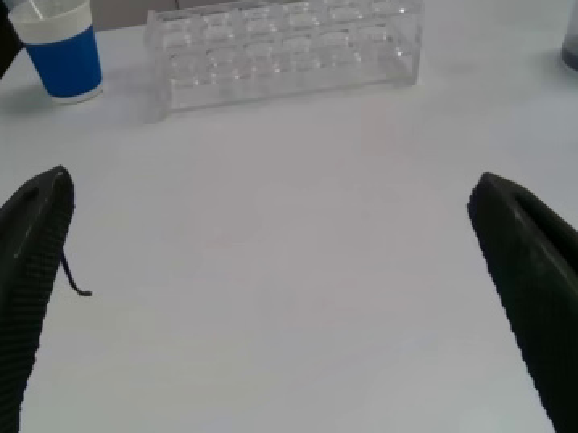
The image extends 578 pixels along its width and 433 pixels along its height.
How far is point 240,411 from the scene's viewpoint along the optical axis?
262mm

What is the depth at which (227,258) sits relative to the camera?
1.109 feet

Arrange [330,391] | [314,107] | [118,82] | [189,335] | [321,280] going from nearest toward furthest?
[330,391] < [189,335] < [321,280] < [314,107] < [118,82]

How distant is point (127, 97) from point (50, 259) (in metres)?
0.44

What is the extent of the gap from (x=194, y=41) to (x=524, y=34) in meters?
0.33

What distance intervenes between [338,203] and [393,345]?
0.382ft

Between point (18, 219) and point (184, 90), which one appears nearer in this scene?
point (18, 219)

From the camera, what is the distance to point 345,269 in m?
0.33

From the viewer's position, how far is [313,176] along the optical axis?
0.40m

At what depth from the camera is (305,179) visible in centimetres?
39.2

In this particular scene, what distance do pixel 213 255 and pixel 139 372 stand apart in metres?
0.09

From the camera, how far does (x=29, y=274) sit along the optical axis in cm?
8.7

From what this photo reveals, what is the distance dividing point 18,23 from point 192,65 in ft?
0.55

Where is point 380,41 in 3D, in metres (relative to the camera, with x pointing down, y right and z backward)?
(-0.154, 0.079, -0.465)

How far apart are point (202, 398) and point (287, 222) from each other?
13.5 centimetres

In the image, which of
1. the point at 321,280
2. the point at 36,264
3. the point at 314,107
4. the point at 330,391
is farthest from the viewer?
the point at 314,107

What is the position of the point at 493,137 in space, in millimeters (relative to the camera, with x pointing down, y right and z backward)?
(-60, 154, -418)

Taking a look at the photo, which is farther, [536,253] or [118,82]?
[118,82]

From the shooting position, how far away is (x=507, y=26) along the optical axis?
1.823 feet

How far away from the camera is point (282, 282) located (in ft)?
1.05

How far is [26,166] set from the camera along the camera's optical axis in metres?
0.43

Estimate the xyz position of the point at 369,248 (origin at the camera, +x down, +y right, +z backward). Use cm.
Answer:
(2.0, 5.0, -33.9)
